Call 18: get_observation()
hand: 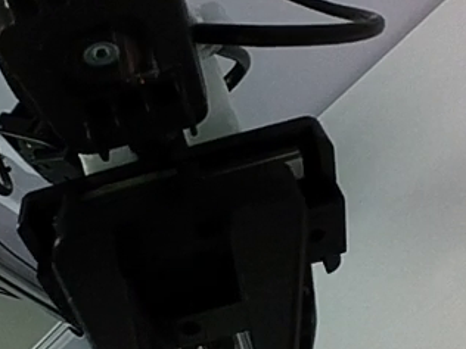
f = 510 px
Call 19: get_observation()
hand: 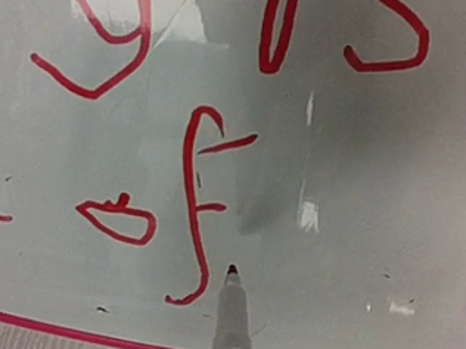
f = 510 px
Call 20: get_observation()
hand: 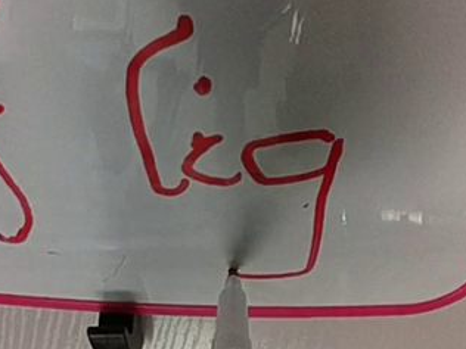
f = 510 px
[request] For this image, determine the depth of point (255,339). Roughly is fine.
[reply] around 193 mm
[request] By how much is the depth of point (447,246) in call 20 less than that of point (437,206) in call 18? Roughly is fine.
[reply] 339 mm
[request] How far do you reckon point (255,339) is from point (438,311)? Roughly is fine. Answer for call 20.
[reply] around 77 mm
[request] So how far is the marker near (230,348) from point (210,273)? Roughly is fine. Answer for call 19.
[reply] around 64 mm
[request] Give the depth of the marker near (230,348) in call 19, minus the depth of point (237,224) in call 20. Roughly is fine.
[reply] -26 mm
